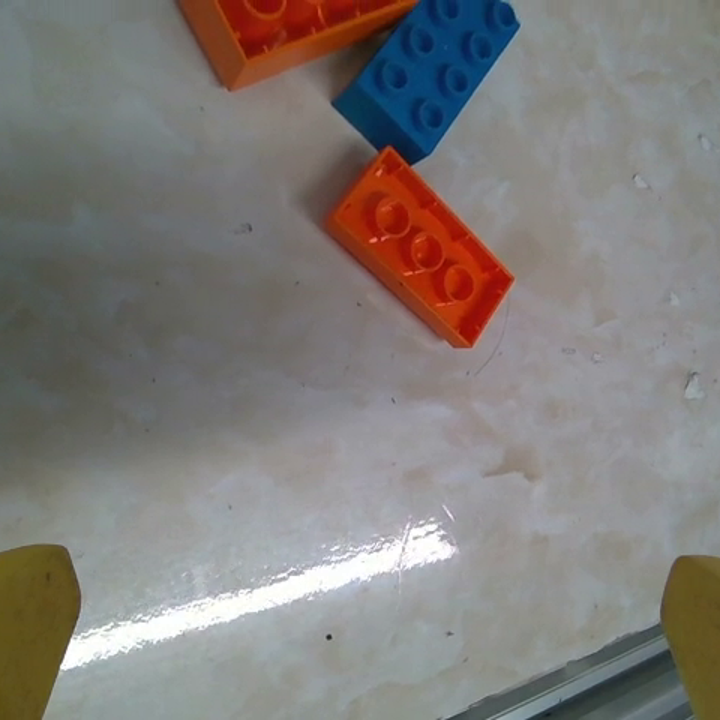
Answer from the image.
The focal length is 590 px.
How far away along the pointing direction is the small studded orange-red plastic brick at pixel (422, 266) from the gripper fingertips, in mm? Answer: That'd be 119 millimetres.
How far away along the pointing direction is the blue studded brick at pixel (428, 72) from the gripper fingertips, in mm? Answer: That'd be 136 millimetres.
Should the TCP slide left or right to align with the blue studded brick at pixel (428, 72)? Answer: Right, judging by the image.
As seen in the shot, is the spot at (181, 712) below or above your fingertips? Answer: The spot at (181, 712) appears below the fingertips in the shot.
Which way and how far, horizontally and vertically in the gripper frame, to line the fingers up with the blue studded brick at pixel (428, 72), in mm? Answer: The gripper should go 17 millimetres to the right and 73 millimetres up.
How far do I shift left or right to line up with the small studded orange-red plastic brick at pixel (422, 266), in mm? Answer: 17 millimetres to the right.
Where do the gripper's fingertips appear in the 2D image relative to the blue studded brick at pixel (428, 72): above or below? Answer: The gripper's fingertips appear below the blue studded brick at pixel (428, 72) in the 2D image.
